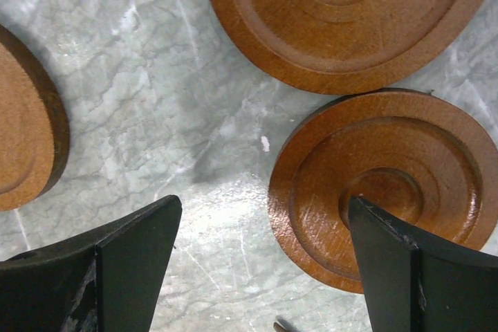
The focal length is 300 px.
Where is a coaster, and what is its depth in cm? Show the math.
Position in the image: (391, 148)
Edges: (272, 225), (494, 144)
Span in the image = sqrt((494 - 272)^2 + (225 - 144)^2) = 236 px
True span: about 10.6 cm
Depth = focal length * true span / span in the image = 300 * 10.6 / 236 = 13.5 cm
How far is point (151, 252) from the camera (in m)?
0.117
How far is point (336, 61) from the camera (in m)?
0.124
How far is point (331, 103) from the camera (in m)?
0.134
